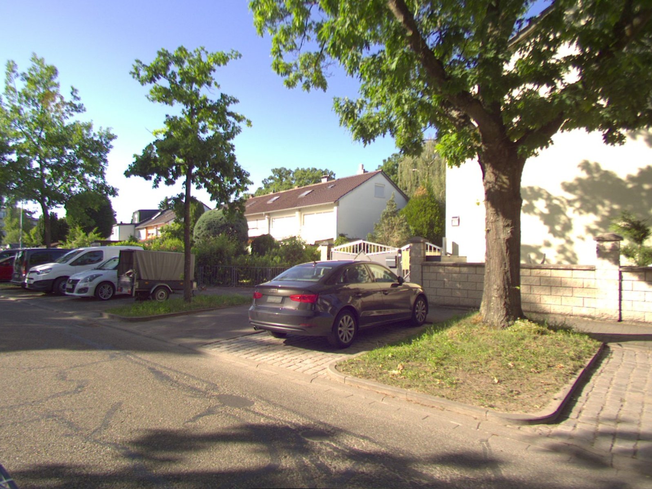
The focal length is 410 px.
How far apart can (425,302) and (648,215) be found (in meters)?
6.54

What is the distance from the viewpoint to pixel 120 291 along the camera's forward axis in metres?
12.3

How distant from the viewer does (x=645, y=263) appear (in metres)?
9.70

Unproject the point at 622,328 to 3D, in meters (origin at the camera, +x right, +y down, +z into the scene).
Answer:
(5.43, 1.50, 7.95)

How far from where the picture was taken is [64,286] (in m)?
12.8

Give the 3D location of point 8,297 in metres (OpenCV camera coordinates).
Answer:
(-11.43, 1.87, 13.80)

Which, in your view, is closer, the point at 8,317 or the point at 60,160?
the point at 8,317

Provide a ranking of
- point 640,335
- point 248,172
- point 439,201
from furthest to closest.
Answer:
point 439,201 → point 248,172 → point 640,335

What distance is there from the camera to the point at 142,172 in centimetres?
1110

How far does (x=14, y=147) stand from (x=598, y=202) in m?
21.5

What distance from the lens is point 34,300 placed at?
1268cm

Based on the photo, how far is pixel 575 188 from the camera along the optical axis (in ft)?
38.6

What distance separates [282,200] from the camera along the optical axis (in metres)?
39.7

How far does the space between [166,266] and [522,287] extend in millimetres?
9980

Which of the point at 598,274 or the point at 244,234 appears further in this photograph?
the point at 244,234

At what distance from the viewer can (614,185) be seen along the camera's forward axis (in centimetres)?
1123

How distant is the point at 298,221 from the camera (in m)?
34.7

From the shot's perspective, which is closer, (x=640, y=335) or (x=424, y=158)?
(x=640, y=335)

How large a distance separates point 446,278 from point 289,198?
29.5 m

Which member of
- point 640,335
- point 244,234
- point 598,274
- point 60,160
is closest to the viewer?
point 640,335

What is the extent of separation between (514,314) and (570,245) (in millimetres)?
6176

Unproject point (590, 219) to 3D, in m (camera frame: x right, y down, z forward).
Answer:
(7.06, -0.67, 11.51)

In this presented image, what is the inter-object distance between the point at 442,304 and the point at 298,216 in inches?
974
